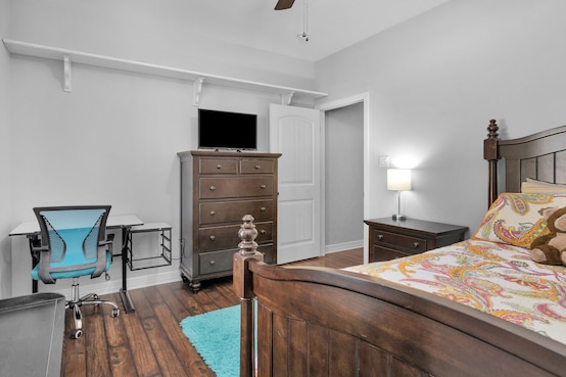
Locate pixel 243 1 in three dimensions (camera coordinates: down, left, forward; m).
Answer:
(-1.75, 0.37, 2.84)

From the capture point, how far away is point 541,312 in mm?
1075

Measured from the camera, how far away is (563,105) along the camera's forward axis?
227 cm

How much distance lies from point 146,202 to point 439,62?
10.8 feet

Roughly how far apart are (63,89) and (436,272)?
11.2 ft

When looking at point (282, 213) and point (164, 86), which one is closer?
point (164, 86)

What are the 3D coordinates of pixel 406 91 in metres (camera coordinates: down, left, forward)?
(-1.02, -1.29, 3.29)

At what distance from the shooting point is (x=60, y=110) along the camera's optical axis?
9.43 feet

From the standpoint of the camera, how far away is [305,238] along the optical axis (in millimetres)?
4295

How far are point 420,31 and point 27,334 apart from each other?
149 inches

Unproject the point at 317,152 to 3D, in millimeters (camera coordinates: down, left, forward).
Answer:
(-503, -471, 4360)

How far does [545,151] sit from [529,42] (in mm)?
861

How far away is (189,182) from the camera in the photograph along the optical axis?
123 inches

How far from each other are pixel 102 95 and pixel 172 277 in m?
2.07

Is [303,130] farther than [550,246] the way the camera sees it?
Yes

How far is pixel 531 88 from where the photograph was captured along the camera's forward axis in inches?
95.0

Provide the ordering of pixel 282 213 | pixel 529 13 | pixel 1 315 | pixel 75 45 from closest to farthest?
1. pixel 1 315
2. pixel 529 13
3. pixel 75 45
4. pixel 282 213

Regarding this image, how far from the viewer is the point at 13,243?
269 centimetres

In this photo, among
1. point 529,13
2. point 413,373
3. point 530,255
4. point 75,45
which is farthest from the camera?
point 75,45

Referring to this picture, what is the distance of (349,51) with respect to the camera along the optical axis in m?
3.91

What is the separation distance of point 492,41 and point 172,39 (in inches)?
123

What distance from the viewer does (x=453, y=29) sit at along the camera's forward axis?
2.89 m

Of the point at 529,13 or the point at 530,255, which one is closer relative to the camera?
the point at 530,255
